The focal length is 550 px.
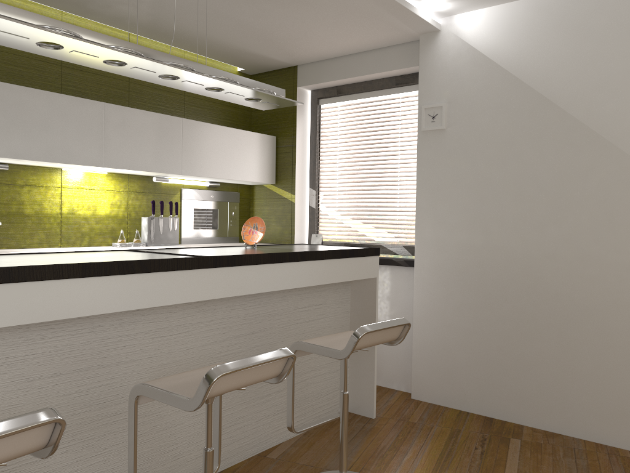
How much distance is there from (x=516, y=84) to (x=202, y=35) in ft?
7.43

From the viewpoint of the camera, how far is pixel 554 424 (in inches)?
135

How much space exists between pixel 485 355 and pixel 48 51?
3.10 meters

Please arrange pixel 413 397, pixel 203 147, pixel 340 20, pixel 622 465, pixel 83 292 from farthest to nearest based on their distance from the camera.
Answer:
pixel 203 147
pixel 413 397
pixel 340 20
pixel 622 465
pixel 83 292

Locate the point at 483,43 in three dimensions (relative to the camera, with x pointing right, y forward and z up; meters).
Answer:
(1.14, 3.68, 1.30)

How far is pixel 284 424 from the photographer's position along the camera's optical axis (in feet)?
10.5

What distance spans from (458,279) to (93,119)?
268 cm

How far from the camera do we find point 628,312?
3171 mm

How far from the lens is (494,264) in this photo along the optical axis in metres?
3.65

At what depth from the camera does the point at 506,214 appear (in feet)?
11.8

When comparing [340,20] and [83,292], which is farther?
[340,20]

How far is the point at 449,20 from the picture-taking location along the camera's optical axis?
3827 millimetres

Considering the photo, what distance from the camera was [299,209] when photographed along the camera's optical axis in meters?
4.91

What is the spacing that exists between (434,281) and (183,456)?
2.10 meters

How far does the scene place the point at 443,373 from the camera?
3.89 meters

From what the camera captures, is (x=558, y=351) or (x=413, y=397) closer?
(x=558, y=351)

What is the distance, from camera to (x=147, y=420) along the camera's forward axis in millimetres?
2460

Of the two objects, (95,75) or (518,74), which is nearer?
(518,74)

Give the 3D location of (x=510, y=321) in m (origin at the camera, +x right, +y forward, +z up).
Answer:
(1.29, 3.59, -0.56)

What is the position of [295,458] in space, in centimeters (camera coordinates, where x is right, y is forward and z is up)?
(-11, 299, -122)

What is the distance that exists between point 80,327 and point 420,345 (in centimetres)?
252

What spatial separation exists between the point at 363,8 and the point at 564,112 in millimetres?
1416

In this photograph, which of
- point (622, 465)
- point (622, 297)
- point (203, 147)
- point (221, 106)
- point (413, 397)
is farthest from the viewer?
point (221, 106)
